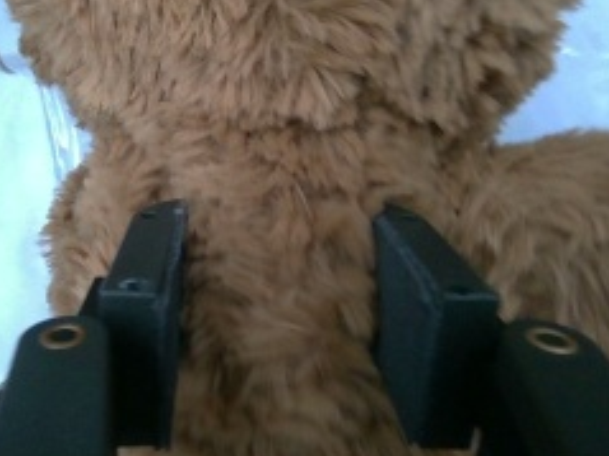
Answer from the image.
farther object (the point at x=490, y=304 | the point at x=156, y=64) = point at x=156, y=64
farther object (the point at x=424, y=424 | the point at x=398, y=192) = point at x=398, y=192
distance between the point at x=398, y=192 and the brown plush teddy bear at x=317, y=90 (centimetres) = 2.4
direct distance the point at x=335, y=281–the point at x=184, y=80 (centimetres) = 4.5
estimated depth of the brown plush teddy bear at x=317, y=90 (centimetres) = 9.7
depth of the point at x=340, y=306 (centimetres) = 9.6
